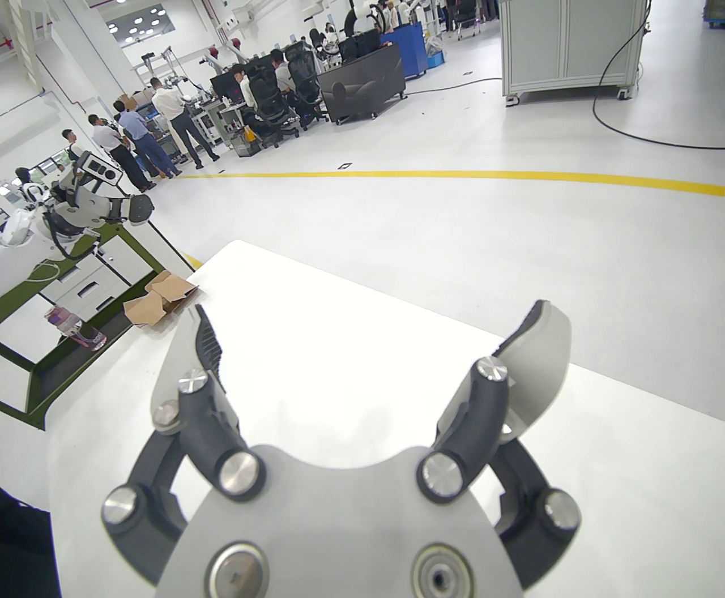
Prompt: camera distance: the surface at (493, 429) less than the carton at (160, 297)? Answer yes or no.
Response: yes

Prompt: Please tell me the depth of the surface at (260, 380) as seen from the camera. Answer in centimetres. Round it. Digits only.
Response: 40

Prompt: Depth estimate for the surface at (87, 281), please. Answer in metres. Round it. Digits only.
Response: 1.24

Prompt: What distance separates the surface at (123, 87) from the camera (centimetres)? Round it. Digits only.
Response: 434

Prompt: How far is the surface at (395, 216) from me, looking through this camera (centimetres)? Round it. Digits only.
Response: 174

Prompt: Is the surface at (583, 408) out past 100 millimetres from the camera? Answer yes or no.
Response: yes

